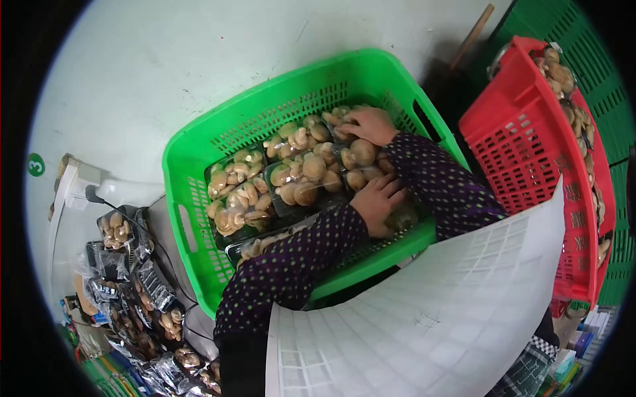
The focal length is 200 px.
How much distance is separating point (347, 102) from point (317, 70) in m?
0.173

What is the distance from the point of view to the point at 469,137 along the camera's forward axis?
1.302 ft

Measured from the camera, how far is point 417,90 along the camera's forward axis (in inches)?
14.33

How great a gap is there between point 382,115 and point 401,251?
0.283 m

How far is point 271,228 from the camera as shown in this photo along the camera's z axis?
462mm

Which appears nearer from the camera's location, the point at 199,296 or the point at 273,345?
the point at 273,345

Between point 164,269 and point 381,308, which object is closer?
point 381,308

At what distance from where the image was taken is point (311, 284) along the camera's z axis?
29.8cm

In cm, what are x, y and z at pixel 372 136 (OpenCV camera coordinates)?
(7.7, -11.7, 40.8)

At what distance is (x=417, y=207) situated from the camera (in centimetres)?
41.7

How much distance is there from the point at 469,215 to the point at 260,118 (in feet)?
1.592

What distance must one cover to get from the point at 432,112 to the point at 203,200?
0.578 meters

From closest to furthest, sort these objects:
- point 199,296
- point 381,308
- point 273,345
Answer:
point 273,345 < point 381,308 < point 199,296

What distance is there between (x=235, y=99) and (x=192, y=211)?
10.65 inches

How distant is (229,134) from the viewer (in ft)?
1.510

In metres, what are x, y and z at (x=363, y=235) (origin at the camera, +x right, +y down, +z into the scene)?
(0.048, 0.073, 0.338)

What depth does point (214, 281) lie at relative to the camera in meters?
0.350

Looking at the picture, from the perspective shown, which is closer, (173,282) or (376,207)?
(376,207)

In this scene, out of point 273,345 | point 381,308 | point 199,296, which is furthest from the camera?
point 199,296

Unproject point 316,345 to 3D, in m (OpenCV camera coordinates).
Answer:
(-0.019, 0.154, 0.162)

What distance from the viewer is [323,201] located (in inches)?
18.01

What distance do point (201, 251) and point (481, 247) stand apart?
1.592 ft

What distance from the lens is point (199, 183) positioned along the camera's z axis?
0.459 meters
